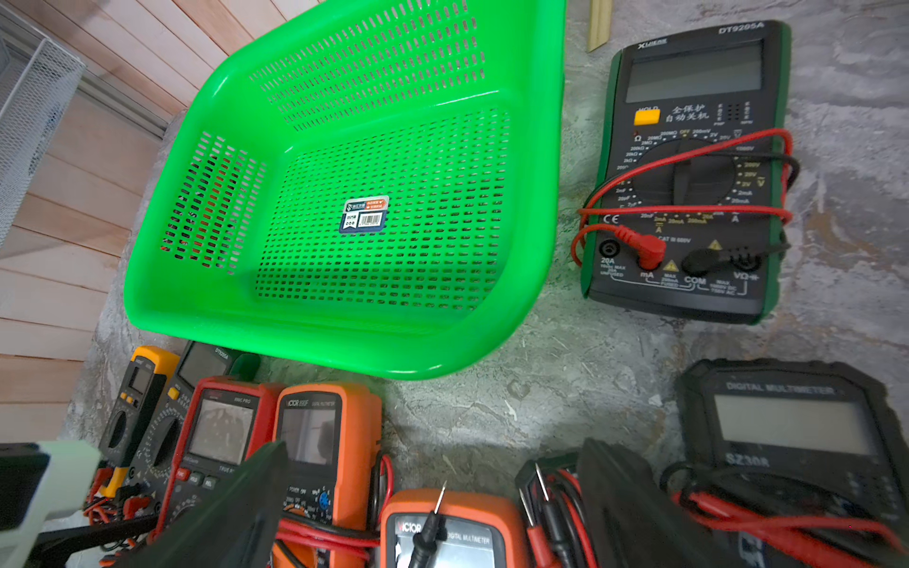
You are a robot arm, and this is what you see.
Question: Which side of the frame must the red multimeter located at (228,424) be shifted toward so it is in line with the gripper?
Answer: Right

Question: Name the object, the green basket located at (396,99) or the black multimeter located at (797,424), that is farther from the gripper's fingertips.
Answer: The green basket

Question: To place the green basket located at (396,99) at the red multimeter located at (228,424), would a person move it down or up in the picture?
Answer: Down

